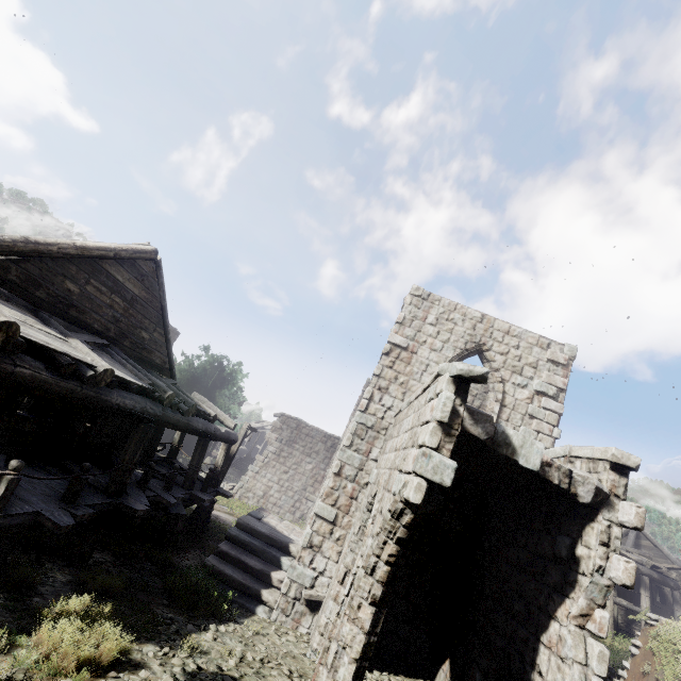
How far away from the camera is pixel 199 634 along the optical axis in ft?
20.9

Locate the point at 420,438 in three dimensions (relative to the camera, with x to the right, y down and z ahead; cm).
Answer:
(125, 153, 528)

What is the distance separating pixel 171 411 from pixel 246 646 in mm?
6001

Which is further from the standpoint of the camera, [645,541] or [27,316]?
[645,541]

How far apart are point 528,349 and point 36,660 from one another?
13.1 m

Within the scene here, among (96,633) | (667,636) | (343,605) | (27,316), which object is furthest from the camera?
(667,636)

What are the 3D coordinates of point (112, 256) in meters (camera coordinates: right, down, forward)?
(-5.91, -2.16, 8.81)

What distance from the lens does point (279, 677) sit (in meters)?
5.79

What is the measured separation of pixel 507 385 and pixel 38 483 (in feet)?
41.1

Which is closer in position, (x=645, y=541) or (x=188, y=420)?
(x=188, y=420)

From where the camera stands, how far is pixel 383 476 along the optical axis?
763 cm

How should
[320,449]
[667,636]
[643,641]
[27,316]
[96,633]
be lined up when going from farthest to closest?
1. [320,449]
2. [643,641]
3. [667,636]
4. [27,316]
5. [96,633]

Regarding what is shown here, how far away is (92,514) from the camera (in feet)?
22.2

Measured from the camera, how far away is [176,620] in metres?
6.62

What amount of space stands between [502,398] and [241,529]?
981 cm

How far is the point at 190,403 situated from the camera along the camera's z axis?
1063 centimetres

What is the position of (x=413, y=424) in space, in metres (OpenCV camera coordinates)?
(1.47, 1.68, 6.86)

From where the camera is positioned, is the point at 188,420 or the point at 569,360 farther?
the point at 569,360

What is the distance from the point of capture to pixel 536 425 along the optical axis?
35.3ft

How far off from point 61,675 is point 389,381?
9.14 metres

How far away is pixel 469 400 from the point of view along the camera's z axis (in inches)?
655

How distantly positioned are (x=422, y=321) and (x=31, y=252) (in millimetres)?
10612

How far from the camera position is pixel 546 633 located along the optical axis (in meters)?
5.68
